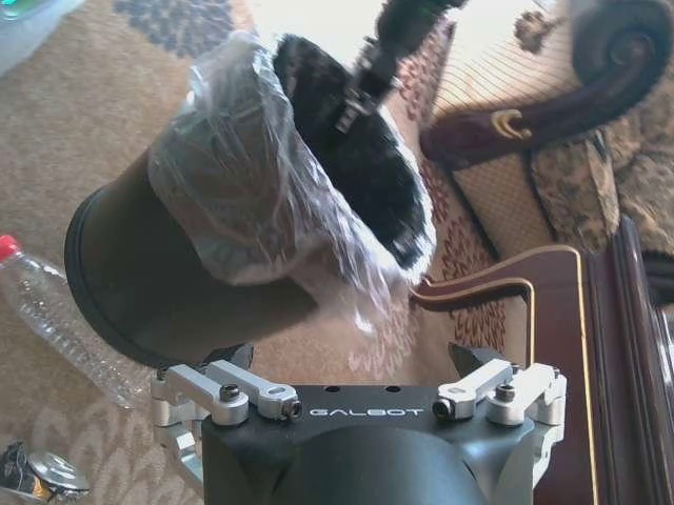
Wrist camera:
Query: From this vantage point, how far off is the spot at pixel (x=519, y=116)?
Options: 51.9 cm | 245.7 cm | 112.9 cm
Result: 112.9 cm
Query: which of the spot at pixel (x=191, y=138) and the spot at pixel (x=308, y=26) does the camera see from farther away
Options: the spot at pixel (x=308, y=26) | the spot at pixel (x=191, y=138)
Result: the spot at pixel (x=308, y=26)
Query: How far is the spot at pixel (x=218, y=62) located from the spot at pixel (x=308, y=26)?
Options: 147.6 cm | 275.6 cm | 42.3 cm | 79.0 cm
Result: 79.0 cm
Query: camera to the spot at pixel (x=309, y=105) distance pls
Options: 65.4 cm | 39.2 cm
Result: 39.2 cm
